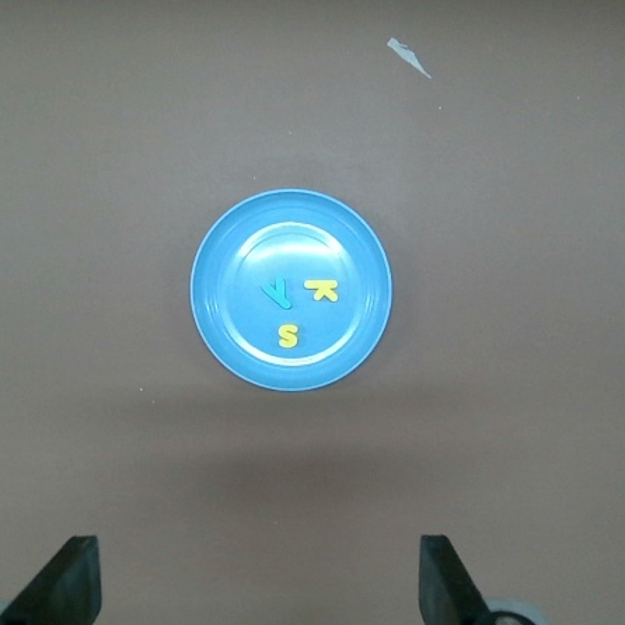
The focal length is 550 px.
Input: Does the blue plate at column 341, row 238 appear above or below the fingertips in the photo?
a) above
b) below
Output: a
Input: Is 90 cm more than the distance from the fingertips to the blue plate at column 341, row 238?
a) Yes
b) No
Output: a
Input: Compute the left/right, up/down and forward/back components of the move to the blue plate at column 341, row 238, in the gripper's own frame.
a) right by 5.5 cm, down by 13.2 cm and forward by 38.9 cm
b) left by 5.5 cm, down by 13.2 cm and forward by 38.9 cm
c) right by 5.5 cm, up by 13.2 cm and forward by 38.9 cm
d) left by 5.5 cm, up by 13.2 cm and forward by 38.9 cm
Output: c
